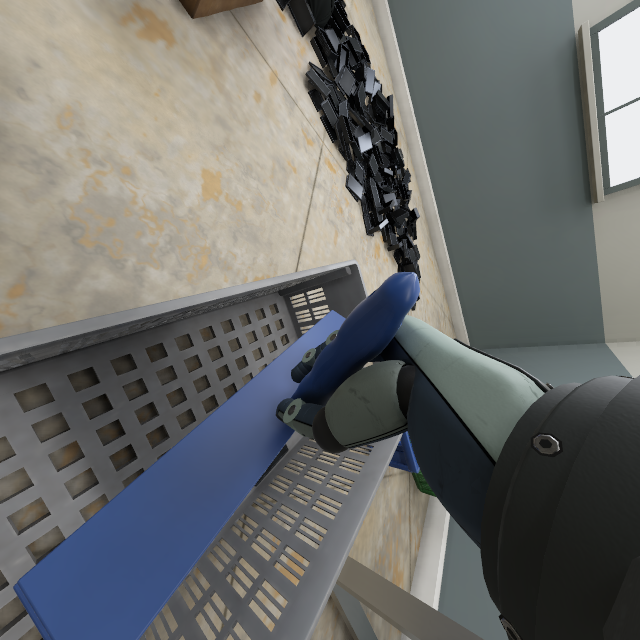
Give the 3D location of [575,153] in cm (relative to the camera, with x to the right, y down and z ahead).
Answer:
(171.3, -111.6, 153.0)

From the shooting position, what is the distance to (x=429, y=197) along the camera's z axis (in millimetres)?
2058

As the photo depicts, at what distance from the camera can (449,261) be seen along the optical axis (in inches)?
85.43

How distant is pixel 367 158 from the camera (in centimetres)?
112.4

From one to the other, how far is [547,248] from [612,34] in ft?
3.85

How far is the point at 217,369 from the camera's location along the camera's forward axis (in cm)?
46.9

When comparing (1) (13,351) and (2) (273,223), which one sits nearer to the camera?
(1) (13,351)

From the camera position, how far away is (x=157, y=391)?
37.8 cm

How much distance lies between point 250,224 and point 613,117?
2.35 m

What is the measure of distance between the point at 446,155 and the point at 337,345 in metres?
2.49

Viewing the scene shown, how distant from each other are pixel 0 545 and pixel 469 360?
1.626ft

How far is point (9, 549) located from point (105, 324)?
32.9 cm

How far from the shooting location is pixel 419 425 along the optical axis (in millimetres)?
64

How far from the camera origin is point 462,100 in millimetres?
1722

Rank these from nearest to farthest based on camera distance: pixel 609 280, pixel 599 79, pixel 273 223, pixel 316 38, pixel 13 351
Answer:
pixel 13 351, pixel 273 223, pixel 316 38, pixel 599 79, pixel 609 280

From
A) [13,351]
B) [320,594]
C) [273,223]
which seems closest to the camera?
[13,351]

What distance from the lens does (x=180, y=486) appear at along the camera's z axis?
0.379 ft

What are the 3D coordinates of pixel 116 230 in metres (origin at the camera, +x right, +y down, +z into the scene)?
(-0.336, -0.148, 0.377)

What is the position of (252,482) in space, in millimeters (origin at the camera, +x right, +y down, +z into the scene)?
(-37, 90, 126)

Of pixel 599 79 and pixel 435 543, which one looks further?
pixel 599 79

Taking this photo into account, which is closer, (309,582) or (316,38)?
(309,582)

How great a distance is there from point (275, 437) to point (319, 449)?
45.0cm

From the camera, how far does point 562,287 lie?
1816 mm
